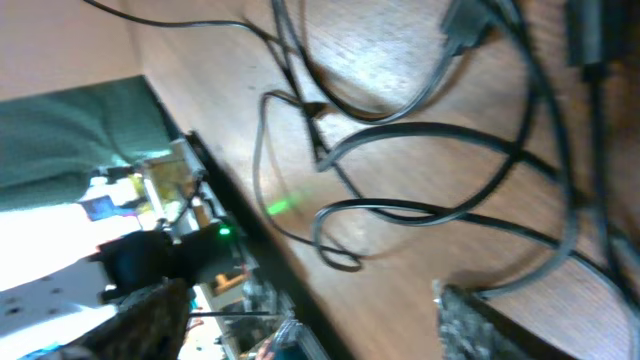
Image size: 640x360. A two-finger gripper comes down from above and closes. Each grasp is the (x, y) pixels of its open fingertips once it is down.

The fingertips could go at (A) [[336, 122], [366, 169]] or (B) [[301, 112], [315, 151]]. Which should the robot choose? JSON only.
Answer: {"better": "A", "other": "misses"}

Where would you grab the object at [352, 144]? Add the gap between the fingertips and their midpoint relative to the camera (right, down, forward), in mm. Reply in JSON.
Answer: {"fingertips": [[340, 118], [362, 169]], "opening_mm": 31, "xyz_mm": [19, -20, 181]}

